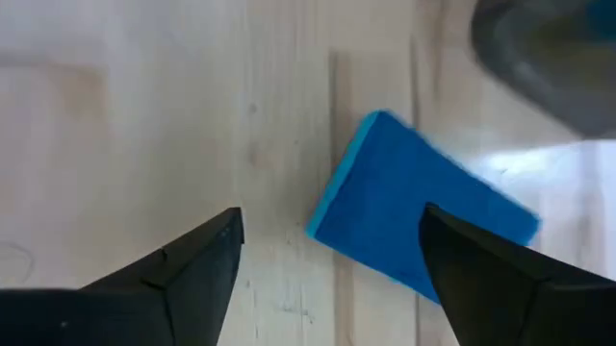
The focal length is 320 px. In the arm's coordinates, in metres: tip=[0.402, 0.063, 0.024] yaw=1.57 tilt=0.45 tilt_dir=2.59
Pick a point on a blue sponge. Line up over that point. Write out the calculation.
Blue sponge: pixel (395, 176)
Spot straight below the gripper: (318, 218)
Offset right in the image ≈ 0.032 m
Offset up in the image ≈ 0.018 m
Image right, in the arm's axes = (cos(yaw), sin(yaw)) = (cos(1.57), sin(1.57)) = (0.001, 1.000)
Image up, in the arm's axes = (-sin(yaw), cos(yaw)) = (-1.000, 0.001)
Move = offset right × image right + offset up × image up = 0.032 × (0.001, 1.000) + 0.018 × (-1.000, 0.001) = (-0.018, 0.032) m
Target = tip + move = (0.402, 0.063) + (-0.018, 0.032) = (0.384, 0.095) m
Distance to move = √((-0.018)² + 0.032²) = 0.037 m
Lined up to begin with (within 0.02 m)? 0.037 ≥ 0.02, so no
